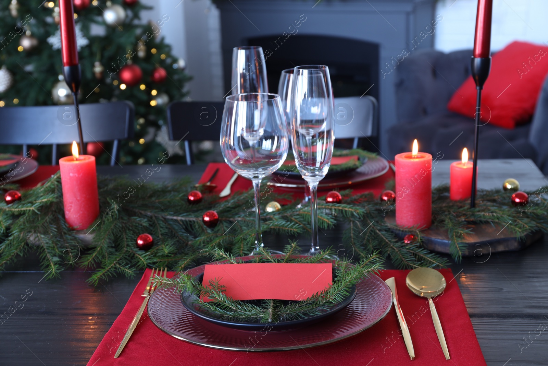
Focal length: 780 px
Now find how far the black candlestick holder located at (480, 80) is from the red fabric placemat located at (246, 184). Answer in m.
0.512 metres
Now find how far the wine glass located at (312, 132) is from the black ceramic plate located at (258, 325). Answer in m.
0.298 metres
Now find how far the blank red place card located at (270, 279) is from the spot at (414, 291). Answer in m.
0.193 metres
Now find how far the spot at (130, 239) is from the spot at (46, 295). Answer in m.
0.173 metres
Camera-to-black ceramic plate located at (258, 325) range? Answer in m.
0.870 metres
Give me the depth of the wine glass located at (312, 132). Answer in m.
1.049 metres
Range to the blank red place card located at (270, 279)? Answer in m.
0.962 metres
